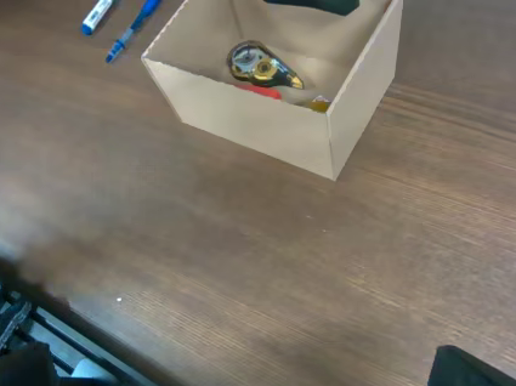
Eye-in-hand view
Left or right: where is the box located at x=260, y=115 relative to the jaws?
right
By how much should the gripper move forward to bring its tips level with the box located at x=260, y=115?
271mm
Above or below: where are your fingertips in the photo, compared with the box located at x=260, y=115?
below
